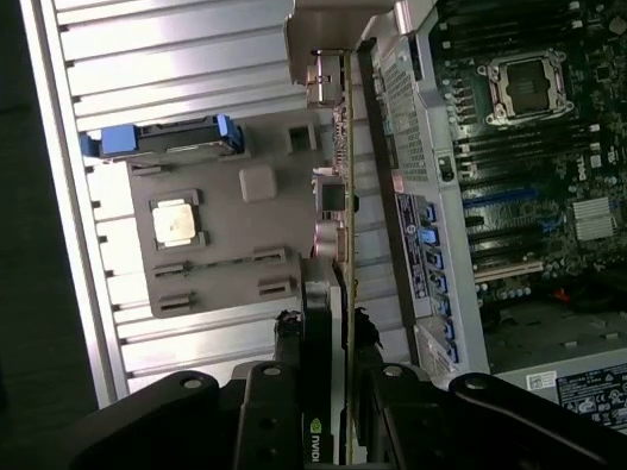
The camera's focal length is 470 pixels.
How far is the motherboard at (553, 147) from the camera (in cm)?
53.2
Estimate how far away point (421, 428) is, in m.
0.082
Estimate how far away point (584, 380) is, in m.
0.386
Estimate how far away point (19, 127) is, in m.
1.368
